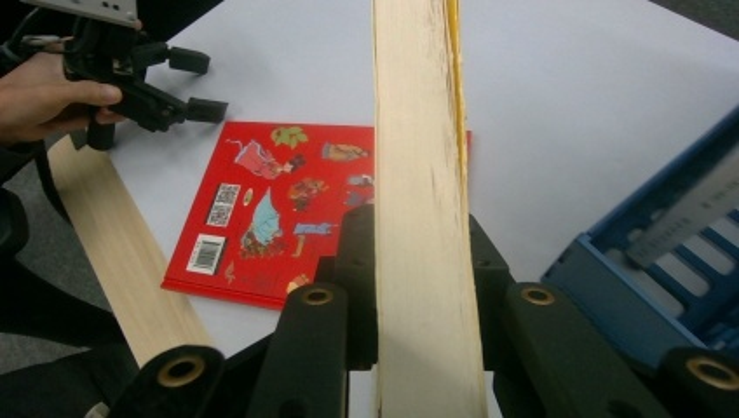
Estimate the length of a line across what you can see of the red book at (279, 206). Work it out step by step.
Actual size ≈ 17.0 cm
Edge pixels: (243, 301), (311, 126)
Apparent size = sqrt((311 - 243)^2 + (301 - 126)^2) = 188 px
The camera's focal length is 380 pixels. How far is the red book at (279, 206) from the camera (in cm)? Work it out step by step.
Distance from the camera = focal length * actual size / apparent size = 380 * 17.0 / 188 = 34.4 cm
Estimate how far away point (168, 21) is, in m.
0.536
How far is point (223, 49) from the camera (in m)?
0.447
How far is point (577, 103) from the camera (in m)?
0.330
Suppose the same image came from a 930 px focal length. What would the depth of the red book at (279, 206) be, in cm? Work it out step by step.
Distance from the camera = focal length * actual size / apparent size = 930 * 17.0 / 188 = 84.1 cm
